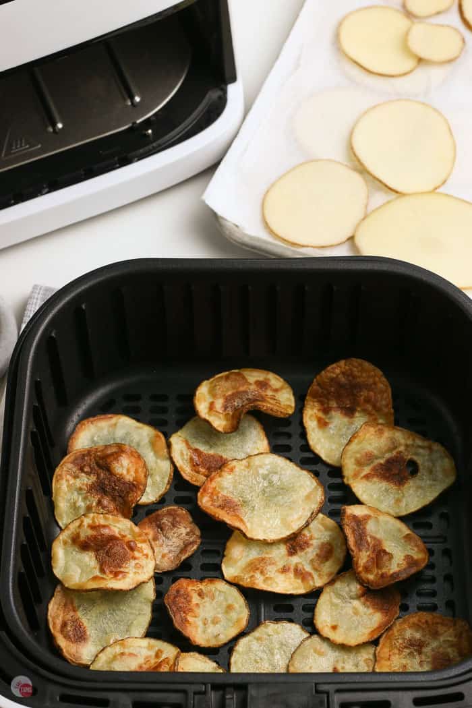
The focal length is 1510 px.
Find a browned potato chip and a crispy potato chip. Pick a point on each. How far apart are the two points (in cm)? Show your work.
Browned potato chip: at (242, 397), depth ≈ 77.4 cm
Crispy potato chip: at (262, 496), depth ≈ 74.6 cm
Offset in the image plane ≈ 4.9 cm
Depth offset = 77.4 − 74.6 = 2.8 cm
Straight-line distance = √(offset in the image plane² + depth offset²) = √(4.9² + 2.8²) = 5.6 cm
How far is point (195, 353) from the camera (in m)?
0.797
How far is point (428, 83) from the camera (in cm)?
89.4
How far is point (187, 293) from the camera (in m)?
0.764
